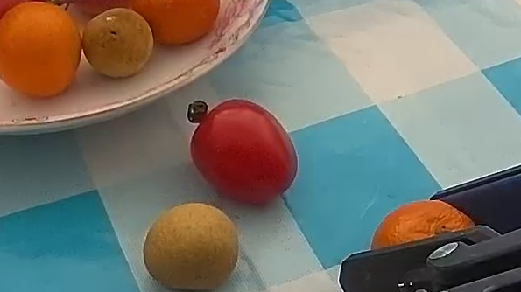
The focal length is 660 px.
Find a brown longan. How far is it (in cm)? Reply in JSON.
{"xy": [191, 246], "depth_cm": 18.4}
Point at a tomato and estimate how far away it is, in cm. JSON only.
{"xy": [243, 151], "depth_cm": 20.3}
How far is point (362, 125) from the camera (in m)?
0.238
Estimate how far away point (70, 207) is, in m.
0.214
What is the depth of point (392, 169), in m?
0.226
